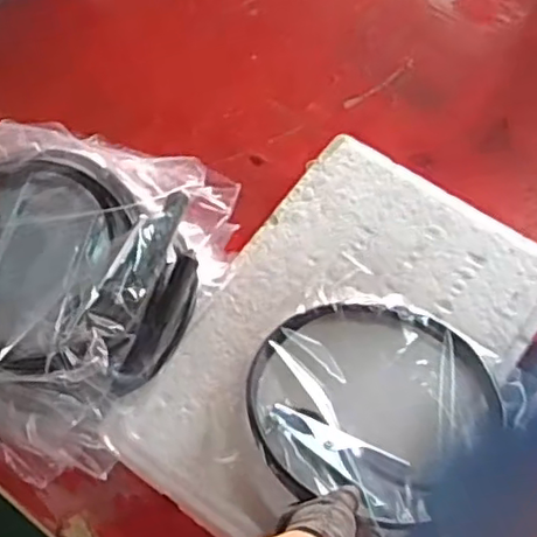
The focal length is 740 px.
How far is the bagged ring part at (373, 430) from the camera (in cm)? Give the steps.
Opposite edges: (246, 412), (502, 412)
Actual span ≈ 23.0 cm
Apparent span = 502 - 246 = 256 px
Distance = focal length × actual span / apparent span = 740 × 23.0 / 256 = 66.5 cm
